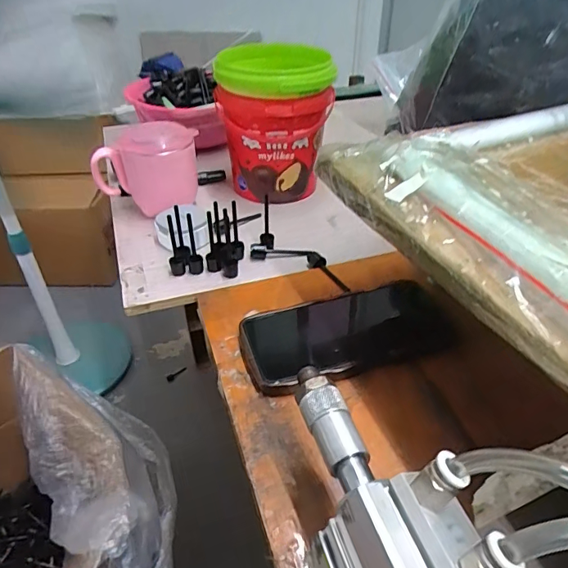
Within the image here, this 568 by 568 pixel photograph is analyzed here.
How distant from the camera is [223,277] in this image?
1.485 ft

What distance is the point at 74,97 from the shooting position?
132.4 cm

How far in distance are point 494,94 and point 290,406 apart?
323 millimetres

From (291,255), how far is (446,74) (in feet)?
0.721

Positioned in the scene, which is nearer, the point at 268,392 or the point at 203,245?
the point at 268,392

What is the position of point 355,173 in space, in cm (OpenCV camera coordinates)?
(4.9, -7.6, 32.1)

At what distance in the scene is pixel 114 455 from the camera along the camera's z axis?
0.605 metres

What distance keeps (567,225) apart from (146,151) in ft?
1.267

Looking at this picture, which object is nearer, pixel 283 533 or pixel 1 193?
pixel 283 533

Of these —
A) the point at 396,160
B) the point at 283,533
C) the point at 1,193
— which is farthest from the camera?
the point at 1,193

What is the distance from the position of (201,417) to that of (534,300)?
1.096 m

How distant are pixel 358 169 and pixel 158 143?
0.248m

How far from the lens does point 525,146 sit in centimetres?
34.5

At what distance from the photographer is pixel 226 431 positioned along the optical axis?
1166mm

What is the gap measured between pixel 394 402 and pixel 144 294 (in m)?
0.244

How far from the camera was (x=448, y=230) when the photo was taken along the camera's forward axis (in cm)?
25.5

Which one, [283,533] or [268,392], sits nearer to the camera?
[283,533]

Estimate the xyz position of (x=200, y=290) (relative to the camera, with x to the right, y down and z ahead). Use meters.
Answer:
(-0.079, 0.006, 0.438)

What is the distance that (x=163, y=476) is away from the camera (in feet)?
2.489

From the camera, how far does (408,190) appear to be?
0.287m

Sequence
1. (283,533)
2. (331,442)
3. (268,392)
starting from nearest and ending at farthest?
1. (331,442)
2. (283,533)
3. (268,392)

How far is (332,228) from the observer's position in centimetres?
53.1

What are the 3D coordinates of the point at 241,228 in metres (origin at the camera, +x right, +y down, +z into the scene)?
(-0.047, -0.062, 0.521)
